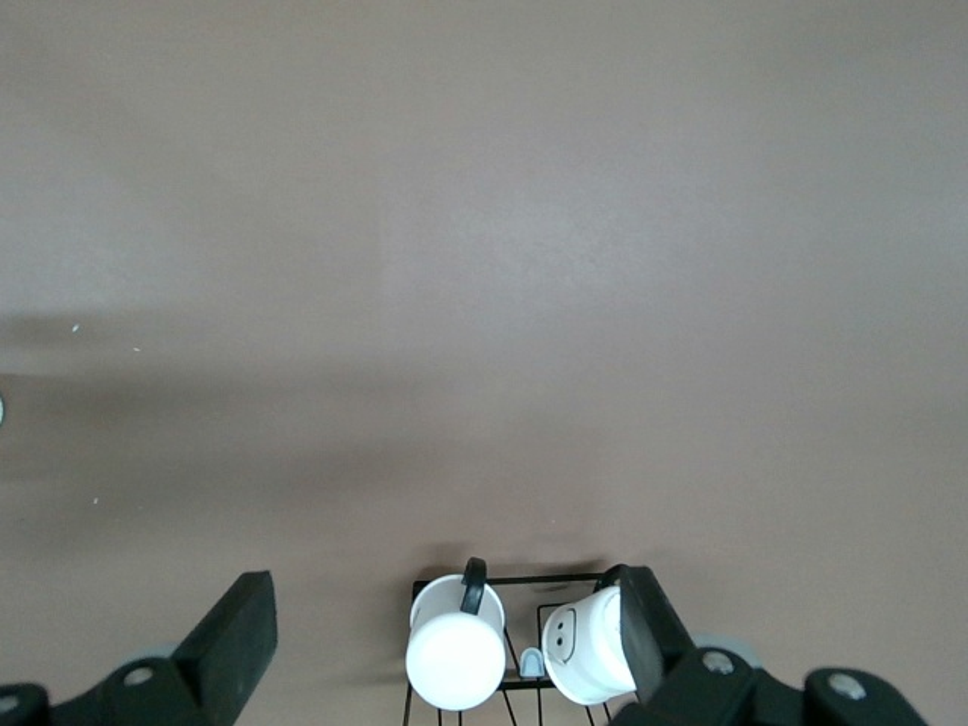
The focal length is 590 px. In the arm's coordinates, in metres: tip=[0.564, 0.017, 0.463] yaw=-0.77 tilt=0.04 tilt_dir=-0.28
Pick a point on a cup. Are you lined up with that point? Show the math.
Cup: pixel (456, 649)
Spot straight below the gripper: (460, 378)
Gap right in the picture: about -0.005 m
Gap up in the picture: about -0.218 m
Picture right, in the arm's axes = (cos(yaw), sin(yaw)) = (cos(-0.77), sin(-0.77)) = (0.718, -0.696)
Picture up, in the arm's axes = (-sin(yaw), cos(yaw)) = (0.696, 0.718)
Move = gap right * picture right + gap up * picture up = -0.005 * (0.718, -0.696) + (-0.218) * (0.696, 0.718) = (-0.155, -0.153) m
Goal = tip + move = (0.564, 0.017) + (-0.155, -0.153) = (0.409, -0.136) m
Length of the move = sqrt((-0.155)^2 + (-0.153)^2) = 0.218 m
Lined up (within 0.02 m)? 0.218 >= 0.02, so no
